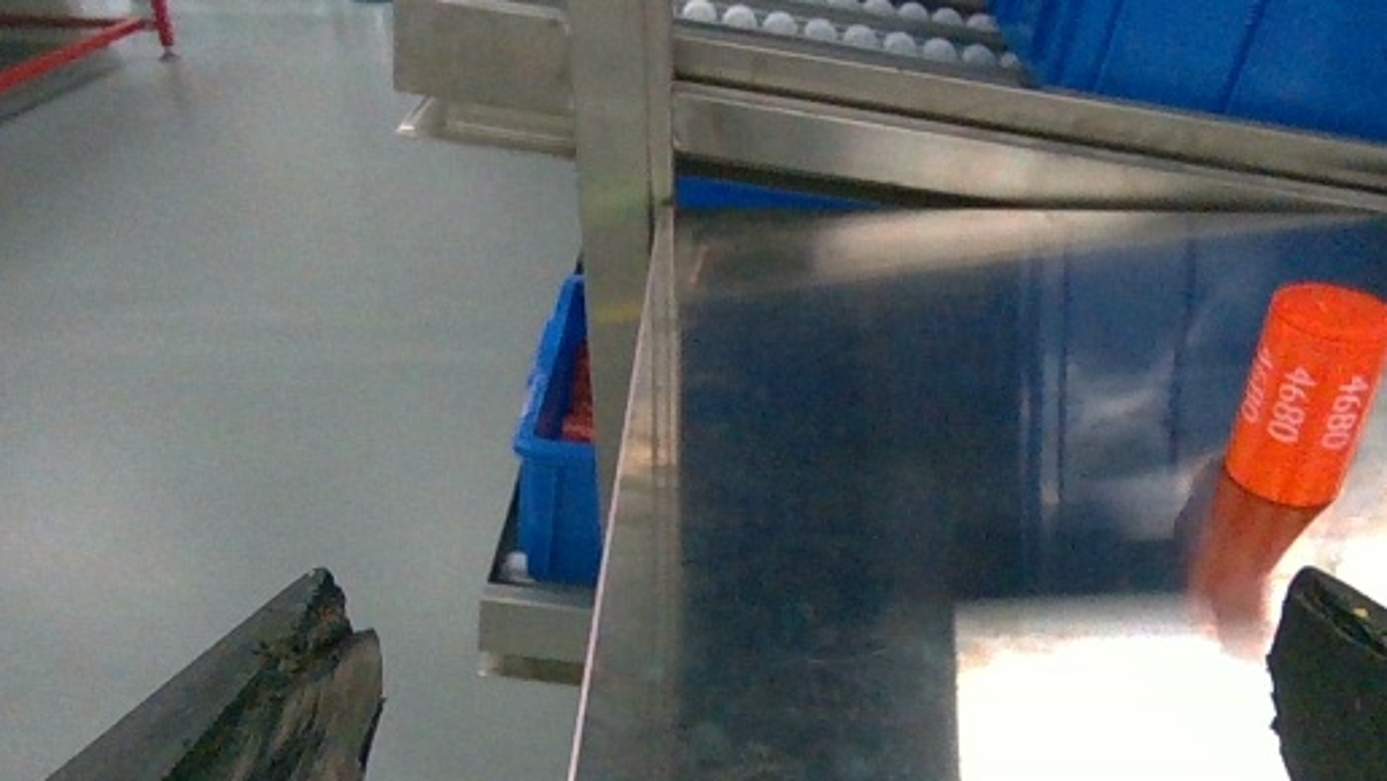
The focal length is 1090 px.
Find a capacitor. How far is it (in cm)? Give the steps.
Location: (1310, 391)
Endpoints: (1273, 501), (1345, 286)
Apparent size = √((1345 - 1273)² + (501 - 286)²) = 227 px
True size ≈ 9.4 cm
Distance from the camera = focal length · true size / apparent size = 1090 · 9.4 / 227 = 45.1 cm
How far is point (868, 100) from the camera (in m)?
0.77
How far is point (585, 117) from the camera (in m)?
0.72
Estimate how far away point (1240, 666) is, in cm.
38.4
